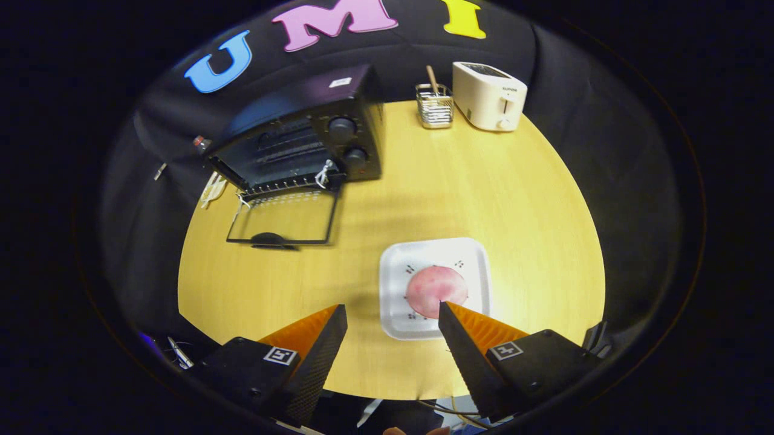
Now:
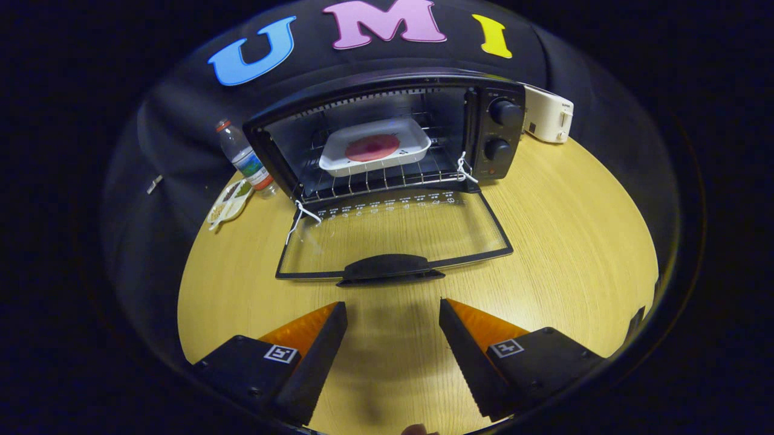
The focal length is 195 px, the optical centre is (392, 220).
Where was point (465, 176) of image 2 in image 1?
[327, 179]
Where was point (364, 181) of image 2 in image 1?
[275, 183]
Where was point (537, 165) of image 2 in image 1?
[448, 156]
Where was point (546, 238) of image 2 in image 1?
[392, 234]
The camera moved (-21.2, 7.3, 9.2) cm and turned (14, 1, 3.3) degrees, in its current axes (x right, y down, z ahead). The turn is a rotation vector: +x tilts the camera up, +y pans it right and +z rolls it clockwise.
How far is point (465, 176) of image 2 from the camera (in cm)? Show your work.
Same point in image 1: (327, 179)
Lens distortion: too large to triangulate
Depth by eye ≈ 22.9 cm
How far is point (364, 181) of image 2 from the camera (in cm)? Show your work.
Same point in image 1: (275, 183)
Lens distortion: too large to triangulate
Depth by eye ≈ 26.1 cm
